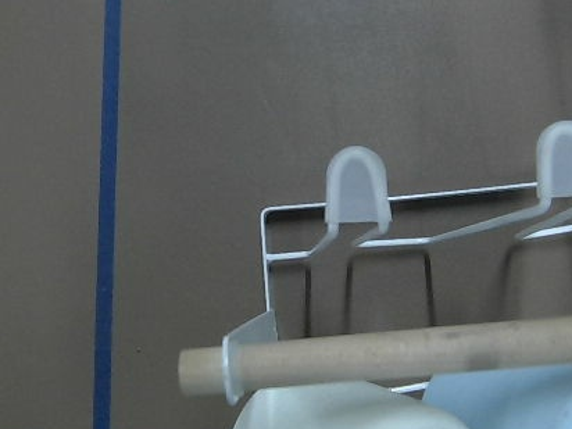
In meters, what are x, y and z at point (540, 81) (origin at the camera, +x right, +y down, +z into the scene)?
(0.143, -0.075, 0.361)

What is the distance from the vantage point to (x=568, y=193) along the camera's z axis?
0.203 m

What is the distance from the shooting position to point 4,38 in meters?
0.388

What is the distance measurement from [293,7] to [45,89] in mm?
155

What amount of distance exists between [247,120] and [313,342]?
8.17 inches

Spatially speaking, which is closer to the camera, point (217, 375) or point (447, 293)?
point (217, 375)

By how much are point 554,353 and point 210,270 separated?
0.221 metres

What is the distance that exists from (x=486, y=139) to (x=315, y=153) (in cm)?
9.6

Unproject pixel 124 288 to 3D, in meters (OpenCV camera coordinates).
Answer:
(-0.093, 0.042, 0.369)

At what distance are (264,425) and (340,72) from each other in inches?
8.24

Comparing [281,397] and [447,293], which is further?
[447,293]

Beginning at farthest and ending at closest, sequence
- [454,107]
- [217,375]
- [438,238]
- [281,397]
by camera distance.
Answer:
[454,107]
[438,238]
[281,397]
[217,375]

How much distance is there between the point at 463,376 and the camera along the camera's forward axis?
0.820 feet

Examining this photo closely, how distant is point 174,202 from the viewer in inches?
14.61

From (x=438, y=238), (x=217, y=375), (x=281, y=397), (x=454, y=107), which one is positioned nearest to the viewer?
(x=217, y=375)

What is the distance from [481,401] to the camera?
0.754 ft

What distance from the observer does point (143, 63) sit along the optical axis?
1.247 ft

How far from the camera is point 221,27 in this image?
378 mm

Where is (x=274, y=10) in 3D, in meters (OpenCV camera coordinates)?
(-0.007, -0.119, 0.377)

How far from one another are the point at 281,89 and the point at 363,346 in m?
0.219

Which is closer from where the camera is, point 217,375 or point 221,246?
point 217,375

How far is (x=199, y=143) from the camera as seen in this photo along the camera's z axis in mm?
373

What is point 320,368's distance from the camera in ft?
0.608
